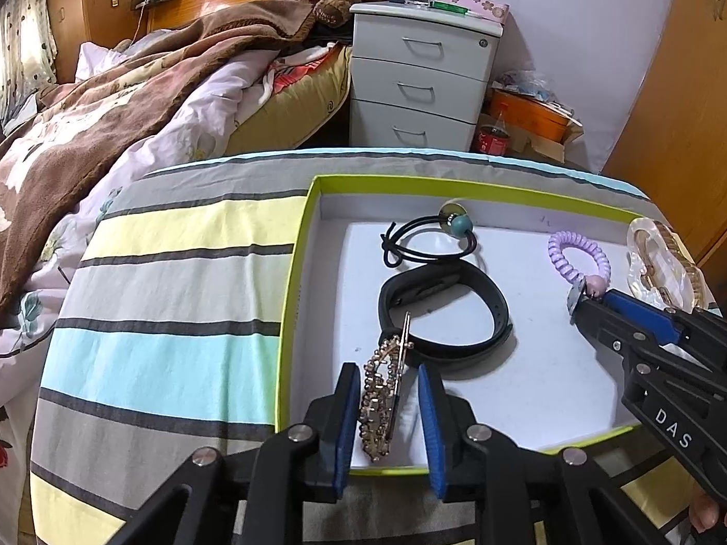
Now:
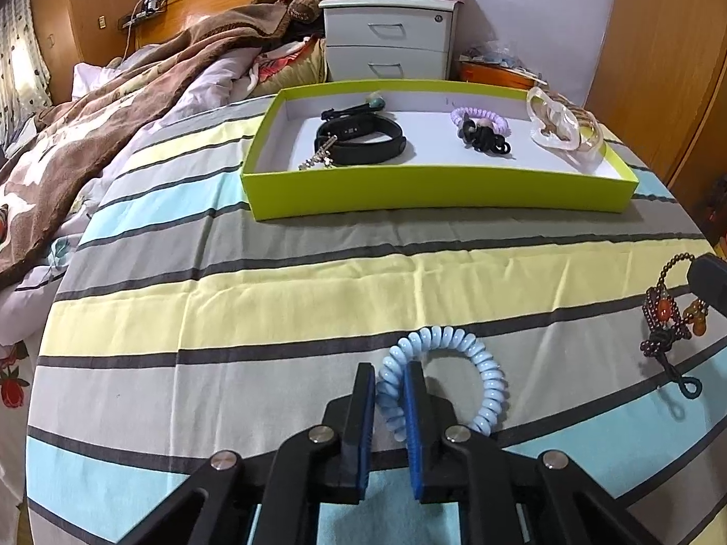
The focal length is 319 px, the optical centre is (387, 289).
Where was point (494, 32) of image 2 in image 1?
[532, 61]
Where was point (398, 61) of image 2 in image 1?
[431, 84]
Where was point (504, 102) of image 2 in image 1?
[603, 224]
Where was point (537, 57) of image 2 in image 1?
[571, 92]
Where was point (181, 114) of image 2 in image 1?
[176, 137]
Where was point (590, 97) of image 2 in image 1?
[620, 143]
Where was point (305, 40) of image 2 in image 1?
[329, 46]
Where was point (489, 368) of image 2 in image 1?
out of view
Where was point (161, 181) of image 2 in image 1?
[136, 309]
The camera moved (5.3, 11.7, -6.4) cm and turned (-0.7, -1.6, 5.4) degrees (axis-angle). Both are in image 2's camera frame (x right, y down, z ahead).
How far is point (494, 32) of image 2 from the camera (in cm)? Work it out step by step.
Same point in image 1: (532, 61)
Lens distortion: too large to triangulate
Depth by eye ≈ 93.0 cm
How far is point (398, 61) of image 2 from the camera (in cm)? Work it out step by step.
Same point in image 1: (431, 84)
Lens distortion: too large to triangulate
Depth by eye ≈ 78.9 cm
